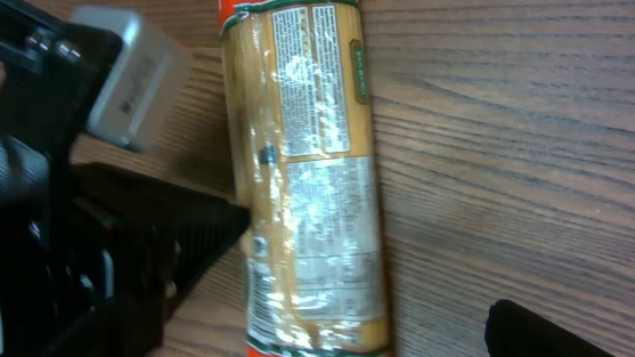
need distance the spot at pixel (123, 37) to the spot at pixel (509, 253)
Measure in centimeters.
About 18.5 cm
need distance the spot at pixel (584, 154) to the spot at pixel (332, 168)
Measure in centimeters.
About 11.7 cm
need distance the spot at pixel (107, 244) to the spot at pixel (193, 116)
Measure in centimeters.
About 16.1 cm
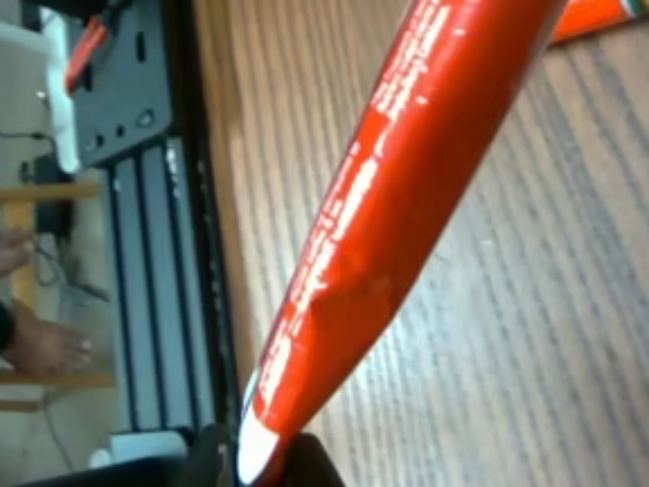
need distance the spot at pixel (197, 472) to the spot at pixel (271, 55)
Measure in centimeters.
About 27.3 cm
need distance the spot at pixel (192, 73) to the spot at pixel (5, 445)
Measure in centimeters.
About 161.9 cm
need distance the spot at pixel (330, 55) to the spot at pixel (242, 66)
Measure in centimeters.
About 5.0 cm
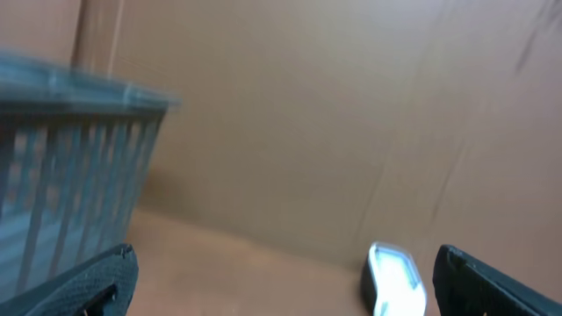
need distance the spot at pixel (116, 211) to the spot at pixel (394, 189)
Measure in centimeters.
About 53.1 cm
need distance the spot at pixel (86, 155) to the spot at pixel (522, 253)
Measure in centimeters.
About 83.5 cm
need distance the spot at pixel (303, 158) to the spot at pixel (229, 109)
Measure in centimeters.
About 19.7 cm
